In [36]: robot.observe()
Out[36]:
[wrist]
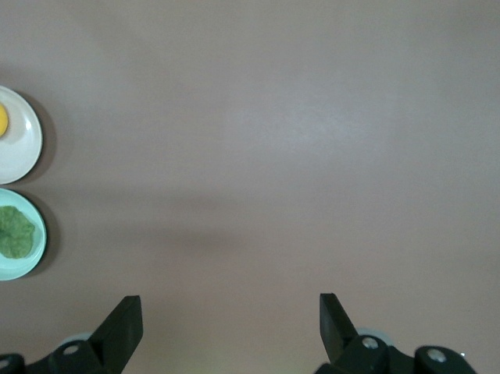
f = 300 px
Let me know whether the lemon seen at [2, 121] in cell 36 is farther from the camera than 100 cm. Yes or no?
no
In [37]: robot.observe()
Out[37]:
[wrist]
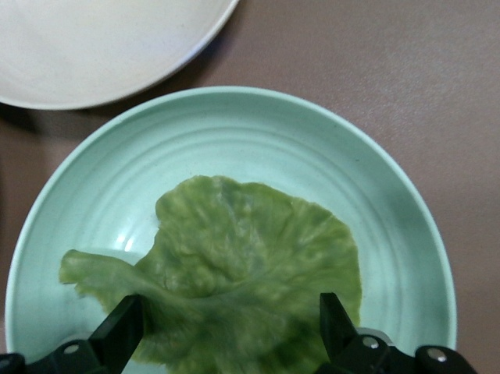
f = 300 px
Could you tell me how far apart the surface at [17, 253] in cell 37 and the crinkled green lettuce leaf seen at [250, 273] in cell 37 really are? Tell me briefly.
It's about 10.7 cm.
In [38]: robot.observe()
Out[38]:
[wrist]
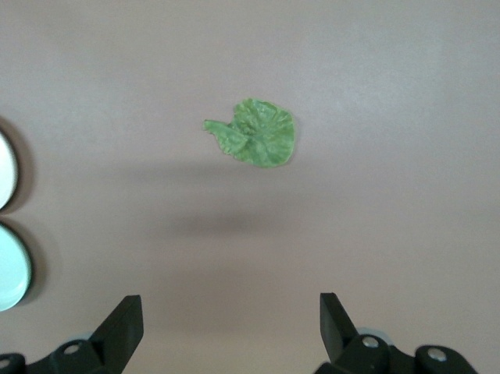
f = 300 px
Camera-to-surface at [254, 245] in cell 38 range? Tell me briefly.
Somewhere near 52.3 cm.
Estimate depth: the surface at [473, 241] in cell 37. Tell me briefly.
I'd estimate 15.3 cm.
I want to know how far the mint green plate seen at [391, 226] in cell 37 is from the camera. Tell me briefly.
Approximately 14.2 cm.
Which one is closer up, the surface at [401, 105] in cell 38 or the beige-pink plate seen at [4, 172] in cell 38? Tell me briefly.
The surface at [401, 105] in cell 38 is closest.
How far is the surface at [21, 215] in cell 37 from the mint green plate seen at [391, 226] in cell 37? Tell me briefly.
About 19.8 cm.
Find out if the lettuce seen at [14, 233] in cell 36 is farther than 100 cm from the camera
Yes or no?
no
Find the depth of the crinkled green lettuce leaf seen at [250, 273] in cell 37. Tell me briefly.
Close to 14.6 cm.
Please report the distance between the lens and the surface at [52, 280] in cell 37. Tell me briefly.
14.6 cm.
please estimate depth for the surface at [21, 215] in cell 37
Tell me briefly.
About 16.9 cm from the camera.
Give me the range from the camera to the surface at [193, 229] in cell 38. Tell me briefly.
Estimated at 53.4 cm.
